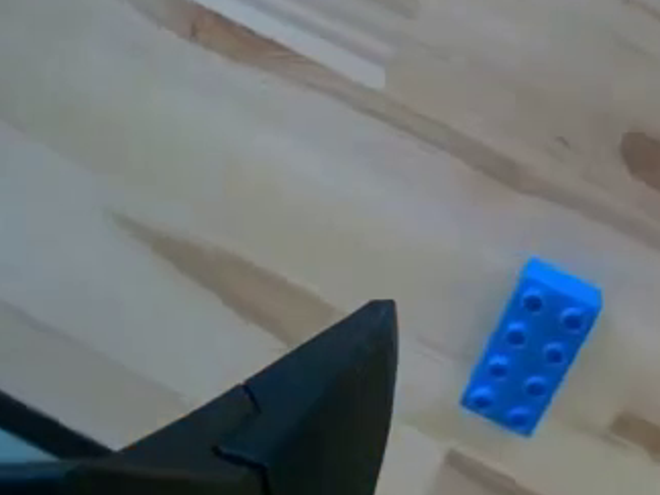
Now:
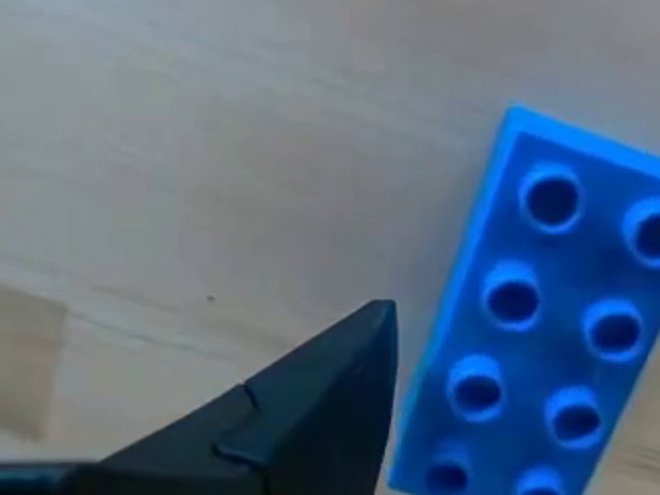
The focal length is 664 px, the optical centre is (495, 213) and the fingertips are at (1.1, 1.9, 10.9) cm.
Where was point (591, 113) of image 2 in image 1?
[563, 264]
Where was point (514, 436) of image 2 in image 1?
[510, 390]
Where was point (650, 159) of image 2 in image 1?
[582, 286]
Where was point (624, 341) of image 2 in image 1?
[557, 359]
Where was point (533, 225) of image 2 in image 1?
[525, 310]
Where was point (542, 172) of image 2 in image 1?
[530, 292]
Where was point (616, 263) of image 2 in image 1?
[556, 330]
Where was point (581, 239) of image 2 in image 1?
[544, 318]
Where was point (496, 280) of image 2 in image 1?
[510, 328]
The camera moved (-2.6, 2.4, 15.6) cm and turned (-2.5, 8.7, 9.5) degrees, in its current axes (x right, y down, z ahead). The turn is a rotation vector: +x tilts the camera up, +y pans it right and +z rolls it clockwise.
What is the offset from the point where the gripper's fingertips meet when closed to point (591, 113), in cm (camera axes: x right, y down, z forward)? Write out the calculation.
Match in image 1: (563, 264)
Lens distortion: small
Corrected for the turn = (563, 264) rotated by (2.5, -8.7, -9.5) degrees = (467, 231)
Disparity in x = 467 - 591 = -124 px
Pixels from centre = 467 - 495 = -28 px
Depth = (focal length * move right - pixels from centre * move ahead) / disparity = (664 * (-2.6) - (-28) * 15.6) / (-124) = (-1726.4 - (-436.8)) / (-124) = -1289.6 / (-124) = 10.4 cm
Right of the camera = (x - centre x) * depth / focal length = (591 - 495) * 10.4 / 664 = 1.5 cm
Down from the camera = (y - centre y) * depth / focal length = (113 - 213) * 10.4 / 664 = -1.6 cm
From the fingertips = (right, down, depth) - fingertips = (1.5, -1.6, 10.4) - (1.1, 1.9, 10.9) = (0.4, -3.5, -0.5) cm
Is that point where the fingertips would close? no
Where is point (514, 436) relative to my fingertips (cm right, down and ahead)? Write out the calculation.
Match in image 1: (510, 390)
Lens distortion: small
Corrected for the turn = (510, 390) rotated by (2.5, -8.7, -9.5) degrees = (436, 364)
Disparity in x = 436 - 514 = -78 px
Pixels from centre = 436 - 495 = -59 px
Depth = (focal length * move right - pixels from centre * move ahead) / disparity = (664 * (-2.6) - (-59) * 15.6) / (-78) = (-1726.4 - (-920.4)) / (-78) = -806 / (-78) = 10.3 cm
Right of the camera = (x - centre x) * depth / focal length = (514 - 495) * 10.3 / 664 = 0.3 cm
Down from the camera = (y - centre y) * depth / focal length = (436 - 213) * 10.3 / 664 = 3.5 cm
From the fingertips = (right, down, depth) - fingertips = (0.3, 3.5, 10.3) - (1.1, 1.9, 10.9) = (-0.8, 1.6, -0.6) cm
Is that point where the fingertips would close? maybe
